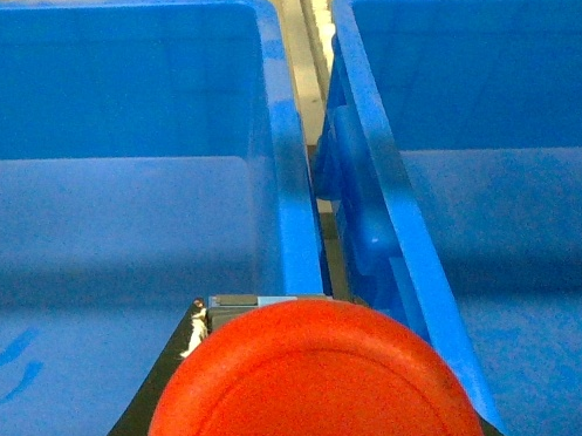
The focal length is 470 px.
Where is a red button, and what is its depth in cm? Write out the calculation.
Position in the image: (303, 387)
Edge pixels: (165, 389), (463, 389)
Size in the image = 463 − 165 = 298 px
True size ≈ 4.0 cm
Depth = focal length × true size ÷ size in the image = 470 × 4.0 ÷ 298 = 6.3 cm
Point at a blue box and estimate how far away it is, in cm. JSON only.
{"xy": [75, 168], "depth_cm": 44.2}
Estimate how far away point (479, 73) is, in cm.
38.7
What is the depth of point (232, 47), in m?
0.354
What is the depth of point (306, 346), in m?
0.067
